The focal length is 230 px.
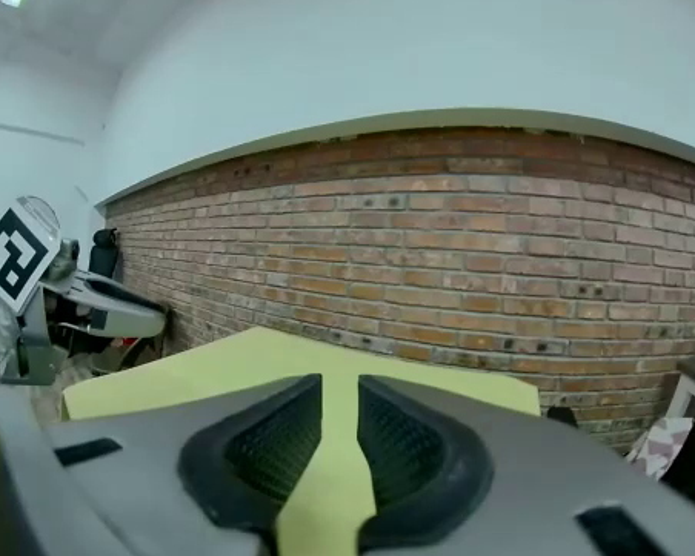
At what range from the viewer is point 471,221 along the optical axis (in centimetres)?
61.9

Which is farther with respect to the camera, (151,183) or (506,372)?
(151,183)

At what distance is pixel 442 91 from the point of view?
0.48 m

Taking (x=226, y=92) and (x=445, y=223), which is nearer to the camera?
(x=445, y=223)

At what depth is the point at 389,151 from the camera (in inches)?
26.85

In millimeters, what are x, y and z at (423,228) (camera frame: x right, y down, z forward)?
(231, -149, 673)

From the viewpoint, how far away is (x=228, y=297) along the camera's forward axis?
1011mm

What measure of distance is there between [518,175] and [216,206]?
4.036ft

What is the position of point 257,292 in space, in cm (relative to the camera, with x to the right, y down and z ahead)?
(-37.6, 6.5, 93.6)

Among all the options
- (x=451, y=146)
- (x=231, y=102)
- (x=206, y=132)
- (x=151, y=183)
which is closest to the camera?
(x=451, y=146)

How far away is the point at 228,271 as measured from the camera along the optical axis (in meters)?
1.00

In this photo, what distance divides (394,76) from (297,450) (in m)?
0.79

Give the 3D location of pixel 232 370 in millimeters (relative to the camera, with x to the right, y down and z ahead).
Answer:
(-266, 221, 497)

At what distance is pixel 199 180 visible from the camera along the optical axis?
3.425 ft

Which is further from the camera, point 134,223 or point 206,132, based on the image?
point 134,223

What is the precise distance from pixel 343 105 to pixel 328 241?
44.5 centimetres

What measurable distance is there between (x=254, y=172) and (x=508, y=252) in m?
0.99

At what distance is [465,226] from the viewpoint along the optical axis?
0.63m

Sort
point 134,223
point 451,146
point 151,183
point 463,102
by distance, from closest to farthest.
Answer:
point 463,102 → point 451,146 → point 151,183 → point 134,223

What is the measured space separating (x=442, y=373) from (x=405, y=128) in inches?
27.47

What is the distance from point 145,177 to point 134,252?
0.74 meters

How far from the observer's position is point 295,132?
0.67 m

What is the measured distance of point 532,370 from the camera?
58.3 cm
